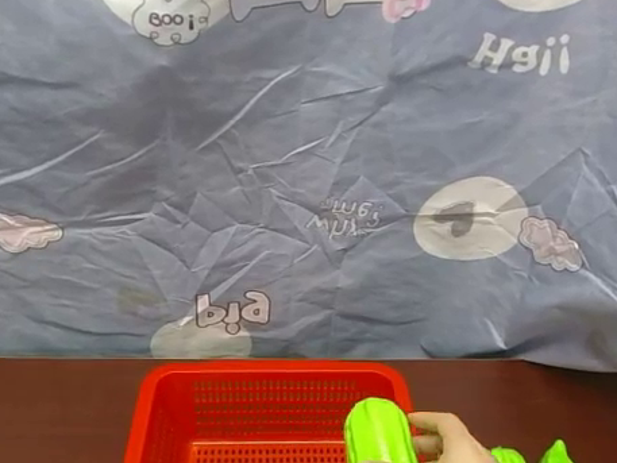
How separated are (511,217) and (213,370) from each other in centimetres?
39.2

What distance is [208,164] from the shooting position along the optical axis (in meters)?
0.679

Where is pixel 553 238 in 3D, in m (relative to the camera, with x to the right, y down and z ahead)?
(0.270, 0.010, 0.717)

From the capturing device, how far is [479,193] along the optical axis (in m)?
0.742

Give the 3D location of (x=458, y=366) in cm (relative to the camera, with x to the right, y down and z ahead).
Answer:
(20.6, 20.7, 86.4)

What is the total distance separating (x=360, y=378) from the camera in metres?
0.644

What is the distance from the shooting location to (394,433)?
1.530 ft

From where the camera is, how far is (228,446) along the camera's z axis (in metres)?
0.671

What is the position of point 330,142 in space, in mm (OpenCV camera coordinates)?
(22, -100, 677)

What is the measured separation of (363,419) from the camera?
477 mm

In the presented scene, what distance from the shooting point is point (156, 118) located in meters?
0.617

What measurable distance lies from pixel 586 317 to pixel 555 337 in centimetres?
8.9

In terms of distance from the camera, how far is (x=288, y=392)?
0.654 meters

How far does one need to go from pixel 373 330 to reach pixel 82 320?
39.3 cm

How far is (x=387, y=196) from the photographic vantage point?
73.7 cm

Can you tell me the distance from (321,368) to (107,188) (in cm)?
31.0
